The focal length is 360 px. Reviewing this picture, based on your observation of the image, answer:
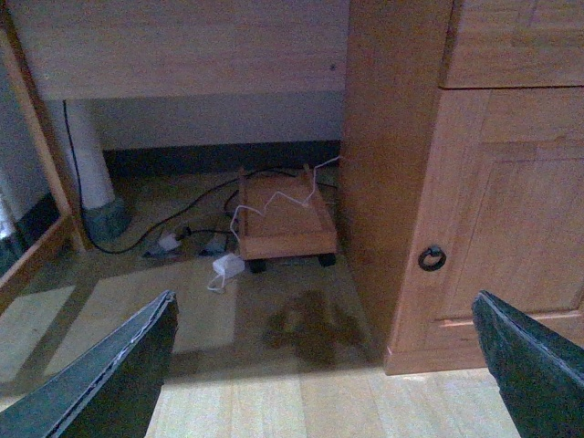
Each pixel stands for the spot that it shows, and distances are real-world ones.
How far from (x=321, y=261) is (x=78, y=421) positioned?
913 mm

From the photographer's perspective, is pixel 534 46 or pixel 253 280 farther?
pixel 253 280

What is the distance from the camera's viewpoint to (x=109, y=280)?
91.8cm

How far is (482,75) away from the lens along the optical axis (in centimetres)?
39.2

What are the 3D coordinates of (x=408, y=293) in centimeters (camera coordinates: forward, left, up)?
(56.3, -18.0, -10.9)

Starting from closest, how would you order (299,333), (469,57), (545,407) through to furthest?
1. (545,407)
2. (469,57)
3. (299,333)

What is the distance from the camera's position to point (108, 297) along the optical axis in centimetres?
86.8

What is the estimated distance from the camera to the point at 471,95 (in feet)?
1.303

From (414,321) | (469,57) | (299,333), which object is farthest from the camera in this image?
(299,333)

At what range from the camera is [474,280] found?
0.548 metres

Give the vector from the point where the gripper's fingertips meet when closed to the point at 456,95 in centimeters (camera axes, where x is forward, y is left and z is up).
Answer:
(29.5, -17.3, 16.3)

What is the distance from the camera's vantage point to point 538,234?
507 millimetres

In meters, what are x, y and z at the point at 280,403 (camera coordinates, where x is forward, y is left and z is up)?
(0.639, 0.020, -0.319)

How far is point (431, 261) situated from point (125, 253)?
824mm

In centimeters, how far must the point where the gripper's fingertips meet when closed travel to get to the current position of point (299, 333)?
70.6

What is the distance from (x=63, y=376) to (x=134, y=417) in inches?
0.75

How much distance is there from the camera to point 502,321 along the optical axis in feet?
0.288

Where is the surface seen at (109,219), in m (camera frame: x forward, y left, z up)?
(1.031, 0.522, 0.011)

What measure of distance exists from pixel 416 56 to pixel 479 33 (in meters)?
0.087

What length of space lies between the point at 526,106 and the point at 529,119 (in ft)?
0.056

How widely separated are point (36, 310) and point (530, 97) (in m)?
1.022

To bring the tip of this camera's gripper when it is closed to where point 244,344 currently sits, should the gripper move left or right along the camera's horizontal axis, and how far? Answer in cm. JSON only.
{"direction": "left", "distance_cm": 10.8}

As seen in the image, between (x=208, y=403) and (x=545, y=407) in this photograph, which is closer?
(x=545, y=407)

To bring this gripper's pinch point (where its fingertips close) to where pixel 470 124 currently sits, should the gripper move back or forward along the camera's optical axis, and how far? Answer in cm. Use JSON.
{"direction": "forward", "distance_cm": 31.4}

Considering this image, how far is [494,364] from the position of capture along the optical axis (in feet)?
0.300

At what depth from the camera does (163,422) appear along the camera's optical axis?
0.612m

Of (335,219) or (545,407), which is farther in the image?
(335,219)
